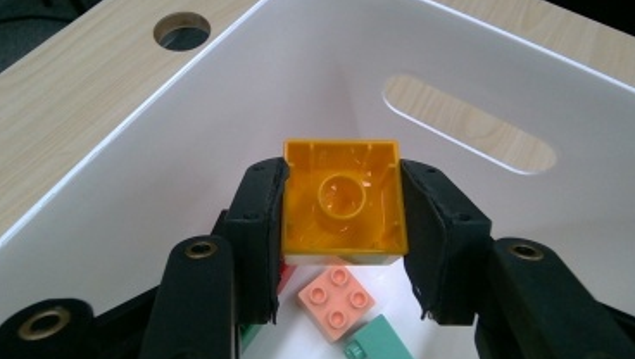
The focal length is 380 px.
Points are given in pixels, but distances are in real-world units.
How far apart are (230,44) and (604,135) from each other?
14.4 cm

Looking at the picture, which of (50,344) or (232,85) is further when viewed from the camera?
(232,85)

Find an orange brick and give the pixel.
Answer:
(342, 199)

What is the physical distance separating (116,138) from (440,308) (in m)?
0.093

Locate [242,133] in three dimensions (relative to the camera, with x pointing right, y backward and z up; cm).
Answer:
(-3.4, -16.8, 2.1)

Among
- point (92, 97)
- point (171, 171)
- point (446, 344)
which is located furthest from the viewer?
point (92, 97)

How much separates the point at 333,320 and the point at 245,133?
0.364 ft

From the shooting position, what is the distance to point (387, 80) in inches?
7.02

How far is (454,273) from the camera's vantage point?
75 mm

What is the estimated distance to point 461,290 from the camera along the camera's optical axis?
0.249ft

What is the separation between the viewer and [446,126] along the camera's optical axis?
0.303m

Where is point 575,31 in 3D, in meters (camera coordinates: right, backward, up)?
(0.256, -0.371, 0.147)

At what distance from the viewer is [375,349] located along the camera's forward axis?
0.187 meters

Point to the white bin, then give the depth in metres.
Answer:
(204, 102), 0.132 metres

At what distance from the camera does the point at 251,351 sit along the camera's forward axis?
20.9 cm

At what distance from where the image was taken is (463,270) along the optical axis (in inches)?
2.93

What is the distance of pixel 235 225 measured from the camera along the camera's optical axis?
0.073m

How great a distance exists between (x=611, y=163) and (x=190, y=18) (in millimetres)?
331

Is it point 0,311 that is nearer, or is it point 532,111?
point 0,311

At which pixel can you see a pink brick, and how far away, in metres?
[337,297], 0.209 metres
